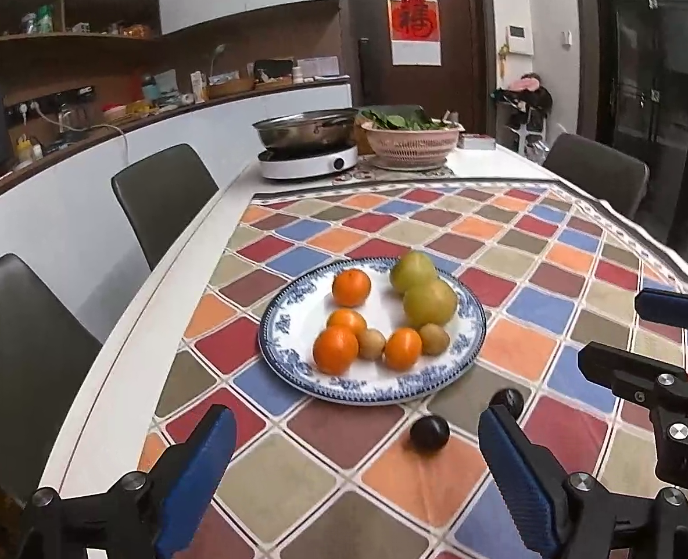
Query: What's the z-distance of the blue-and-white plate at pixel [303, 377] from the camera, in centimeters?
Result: 28.0
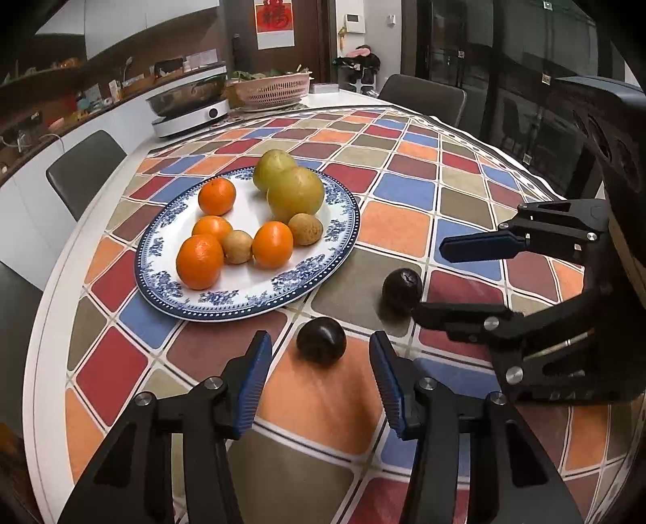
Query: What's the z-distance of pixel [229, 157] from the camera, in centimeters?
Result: 35.4
